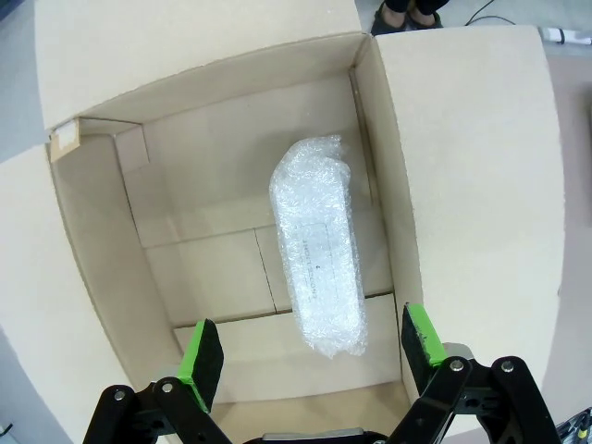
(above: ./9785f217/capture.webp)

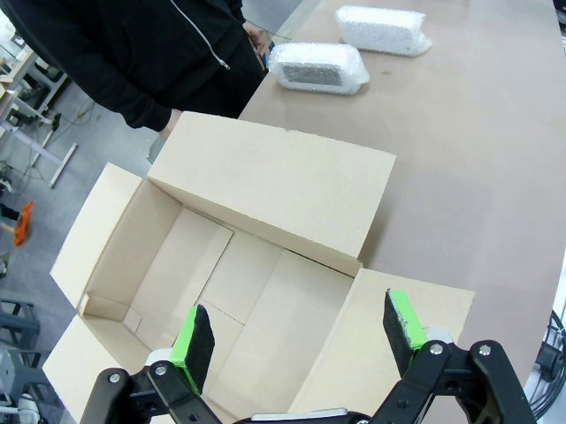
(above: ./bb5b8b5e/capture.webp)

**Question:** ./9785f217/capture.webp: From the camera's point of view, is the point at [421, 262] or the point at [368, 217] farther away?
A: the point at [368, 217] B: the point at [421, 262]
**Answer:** A

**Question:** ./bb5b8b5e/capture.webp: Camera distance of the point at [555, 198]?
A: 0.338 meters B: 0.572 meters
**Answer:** A

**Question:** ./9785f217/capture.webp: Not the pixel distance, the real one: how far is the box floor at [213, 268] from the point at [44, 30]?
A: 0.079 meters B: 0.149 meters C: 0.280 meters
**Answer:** C

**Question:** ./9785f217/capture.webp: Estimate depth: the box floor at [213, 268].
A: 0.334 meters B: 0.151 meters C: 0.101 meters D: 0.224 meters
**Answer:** A

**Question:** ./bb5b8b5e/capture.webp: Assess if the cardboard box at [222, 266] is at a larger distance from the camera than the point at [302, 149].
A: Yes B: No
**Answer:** A

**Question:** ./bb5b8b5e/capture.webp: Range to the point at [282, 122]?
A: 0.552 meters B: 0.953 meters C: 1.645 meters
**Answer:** A

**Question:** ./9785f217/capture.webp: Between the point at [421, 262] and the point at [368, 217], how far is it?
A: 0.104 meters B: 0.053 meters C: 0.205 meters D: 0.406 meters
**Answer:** A

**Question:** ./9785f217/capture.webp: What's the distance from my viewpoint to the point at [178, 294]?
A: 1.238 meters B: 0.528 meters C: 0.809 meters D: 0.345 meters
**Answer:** D

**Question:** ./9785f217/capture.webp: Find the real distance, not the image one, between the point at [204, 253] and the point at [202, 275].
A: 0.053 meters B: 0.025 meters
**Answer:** B

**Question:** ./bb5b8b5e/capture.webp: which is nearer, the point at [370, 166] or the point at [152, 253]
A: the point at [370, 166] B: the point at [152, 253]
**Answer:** A

